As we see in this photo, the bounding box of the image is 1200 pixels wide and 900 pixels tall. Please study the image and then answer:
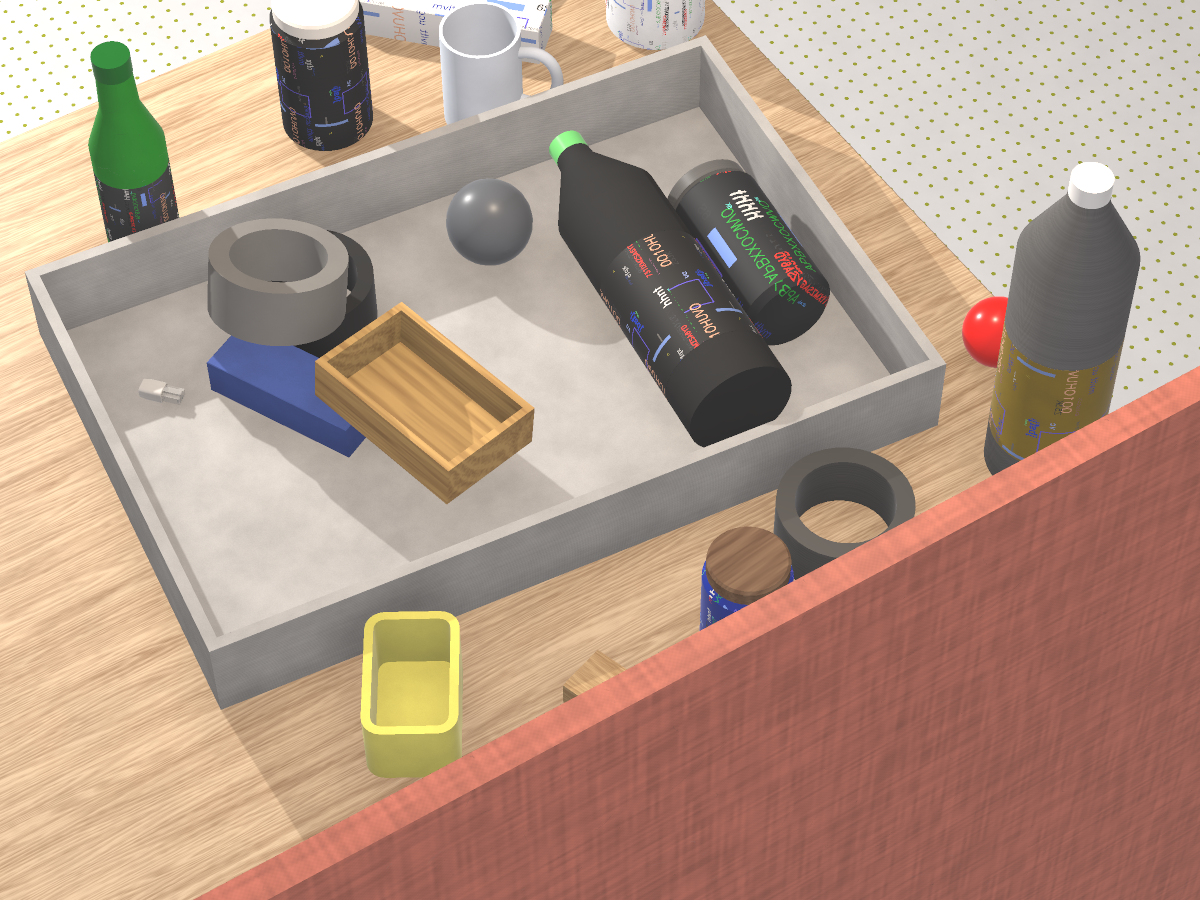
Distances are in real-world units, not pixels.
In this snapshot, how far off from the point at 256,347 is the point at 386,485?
0.511 ft

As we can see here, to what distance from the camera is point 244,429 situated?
224.6cm

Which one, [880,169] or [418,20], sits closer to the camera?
[418,20]

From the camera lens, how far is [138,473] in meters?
2.22

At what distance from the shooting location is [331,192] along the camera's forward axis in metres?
2.33

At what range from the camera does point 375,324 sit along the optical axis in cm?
221.5

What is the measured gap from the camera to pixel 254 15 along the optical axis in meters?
3.60

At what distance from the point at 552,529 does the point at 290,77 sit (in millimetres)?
498

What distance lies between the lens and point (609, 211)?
2.27 m

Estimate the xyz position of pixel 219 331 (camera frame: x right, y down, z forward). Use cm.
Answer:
(-30.5, -9.5, 230.9)

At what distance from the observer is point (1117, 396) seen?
10.558 ft

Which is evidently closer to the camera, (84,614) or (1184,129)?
(84,614)

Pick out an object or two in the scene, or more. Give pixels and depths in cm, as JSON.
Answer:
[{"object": "mug", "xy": [484, 59], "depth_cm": 236.7}, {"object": "block", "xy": [280, 390], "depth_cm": 222.6}]

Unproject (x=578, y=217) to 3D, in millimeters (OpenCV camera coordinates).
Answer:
(-17, -185, 2283)

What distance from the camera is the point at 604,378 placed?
227.6 centimetres

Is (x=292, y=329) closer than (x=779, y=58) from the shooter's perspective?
Yes

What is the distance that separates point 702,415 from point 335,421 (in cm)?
28.2

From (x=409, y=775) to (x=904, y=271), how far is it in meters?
0.62
